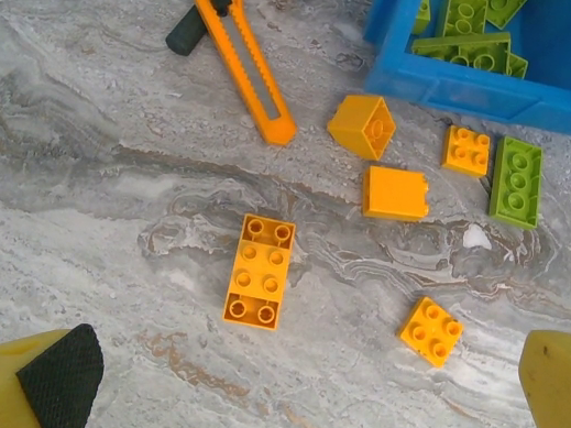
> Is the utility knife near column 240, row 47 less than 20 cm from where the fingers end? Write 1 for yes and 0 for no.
0
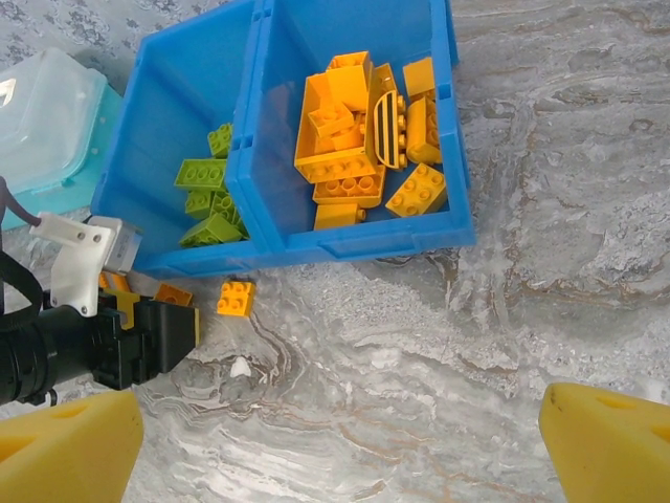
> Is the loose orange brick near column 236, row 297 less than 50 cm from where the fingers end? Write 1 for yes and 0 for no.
1
